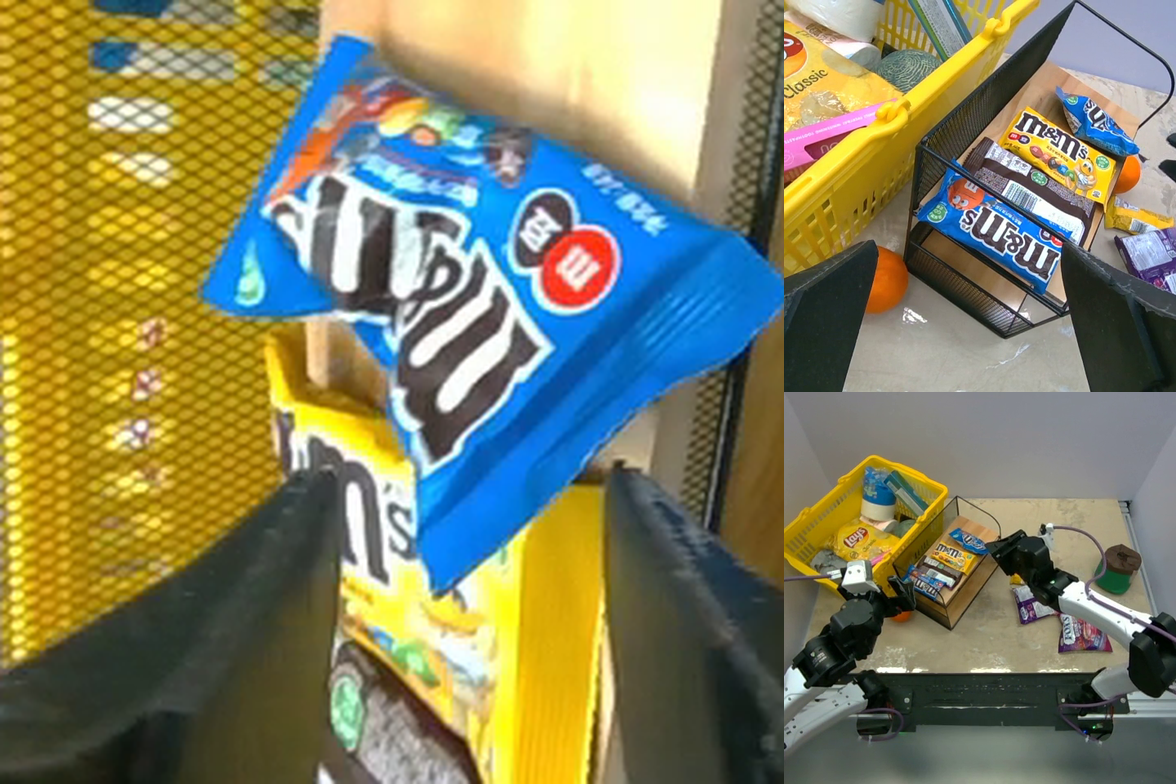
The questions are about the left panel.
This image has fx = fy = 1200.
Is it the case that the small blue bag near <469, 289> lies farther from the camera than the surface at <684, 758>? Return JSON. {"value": true}
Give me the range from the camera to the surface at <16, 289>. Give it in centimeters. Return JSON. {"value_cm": 32.2}
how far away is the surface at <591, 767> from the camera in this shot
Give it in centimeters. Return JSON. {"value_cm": 21.0}
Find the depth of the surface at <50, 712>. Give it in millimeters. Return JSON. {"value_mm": 77}
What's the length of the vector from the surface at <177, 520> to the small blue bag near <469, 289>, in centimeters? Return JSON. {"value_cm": 21.4}
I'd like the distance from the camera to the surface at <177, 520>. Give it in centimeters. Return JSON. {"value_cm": 38.2}
